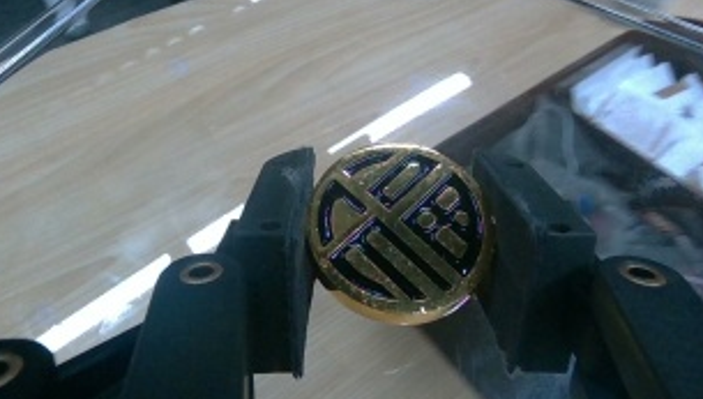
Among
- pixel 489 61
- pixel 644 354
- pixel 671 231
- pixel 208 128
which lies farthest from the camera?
pixel 489 61

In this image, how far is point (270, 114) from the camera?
32.1 cm

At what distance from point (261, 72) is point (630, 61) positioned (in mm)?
238

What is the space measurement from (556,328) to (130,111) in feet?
0.999

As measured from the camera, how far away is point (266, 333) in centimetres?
7.7

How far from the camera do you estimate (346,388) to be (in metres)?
0.224

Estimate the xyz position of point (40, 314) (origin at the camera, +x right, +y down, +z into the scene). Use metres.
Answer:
(-0.147, 0.054, 0.235)

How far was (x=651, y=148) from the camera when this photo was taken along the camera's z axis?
266mm

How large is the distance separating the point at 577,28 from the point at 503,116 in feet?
0.689

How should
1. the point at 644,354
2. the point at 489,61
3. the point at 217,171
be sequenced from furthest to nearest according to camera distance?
the point at 489,61 > the point at 217,171 > the point at 644,354

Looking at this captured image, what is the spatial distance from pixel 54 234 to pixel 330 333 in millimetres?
155

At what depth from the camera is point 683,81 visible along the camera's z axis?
0.314 m

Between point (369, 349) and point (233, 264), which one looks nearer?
point (233, 264)

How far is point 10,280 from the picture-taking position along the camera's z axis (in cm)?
24.4

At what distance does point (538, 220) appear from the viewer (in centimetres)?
7.7

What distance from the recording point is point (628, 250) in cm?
21.9

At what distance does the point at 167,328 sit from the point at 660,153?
0.276m

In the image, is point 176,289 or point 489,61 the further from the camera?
point 489,61

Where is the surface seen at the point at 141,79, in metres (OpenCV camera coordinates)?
(-0.144, -0.082, 0.335)

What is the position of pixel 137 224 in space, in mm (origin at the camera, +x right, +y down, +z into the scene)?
(-115, 14, 267)

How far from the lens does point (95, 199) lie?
27.5 centimetres

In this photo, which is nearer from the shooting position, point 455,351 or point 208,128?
point 455,351

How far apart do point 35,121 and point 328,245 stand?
299mm
